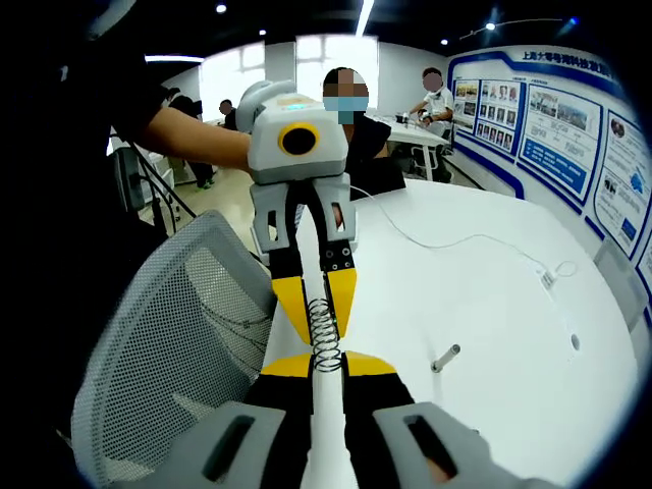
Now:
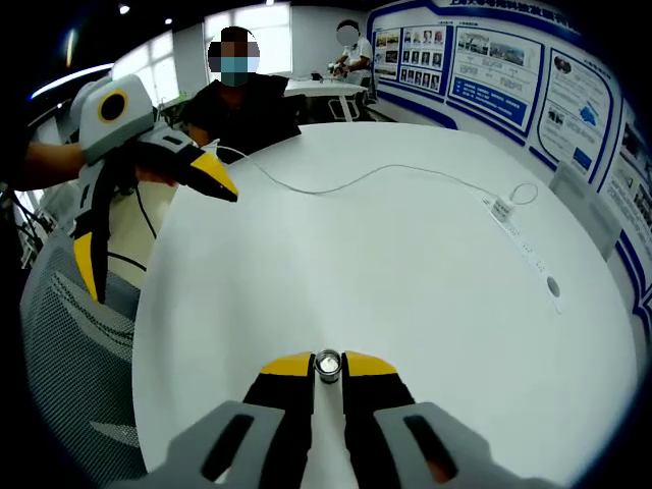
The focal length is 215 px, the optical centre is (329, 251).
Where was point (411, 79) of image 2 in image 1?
[486, 135]
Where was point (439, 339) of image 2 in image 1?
[497, 357]
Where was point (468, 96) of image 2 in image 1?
[536, 159]
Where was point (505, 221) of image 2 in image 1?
[549, 289]
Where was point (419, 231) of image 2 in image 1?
[492, 288]
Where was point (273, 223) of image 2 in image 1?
[400, 262]
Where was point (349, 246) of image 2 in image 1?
[451, 289]
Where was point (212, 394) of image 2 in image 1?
hidden
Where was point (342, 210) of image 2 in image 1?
[446, 263]
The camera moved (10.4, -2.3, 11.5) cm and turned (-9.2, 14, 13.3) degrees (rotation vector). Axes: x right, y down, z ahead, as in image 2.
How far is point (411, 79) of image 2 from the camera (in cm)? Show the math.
In image 1: (486, 135)
Lens distortion: too large to triangulate
Estimated depth: about 228.1 cm
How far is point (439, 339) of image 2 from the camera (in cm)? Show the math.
In image 1: (497, 357)
Lens distortion: too large to triangulate
Estimated depth: about 17.5 cm
